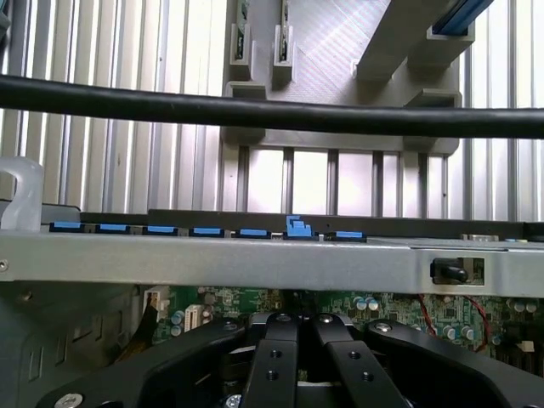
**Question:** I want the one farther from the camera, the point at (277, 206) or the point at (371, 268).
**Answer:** the point at (277, 206)

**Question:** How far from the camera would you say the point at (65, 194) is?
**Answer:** about 29.0 cm

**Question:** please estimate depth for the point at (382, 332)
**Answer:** about 10.6 cm

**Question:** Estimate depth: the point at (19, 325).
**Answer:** about 13.7 cm

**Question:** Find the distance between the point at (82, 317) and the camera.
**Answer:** about 18.3 cm

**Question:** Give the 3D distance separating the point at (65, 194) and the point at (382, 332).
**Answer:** about 28.8 cm

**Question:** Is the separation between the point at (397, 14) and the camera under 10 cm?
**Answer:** no

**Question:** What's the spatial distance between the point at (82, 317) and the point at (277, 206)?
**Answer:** about 16.6 cm

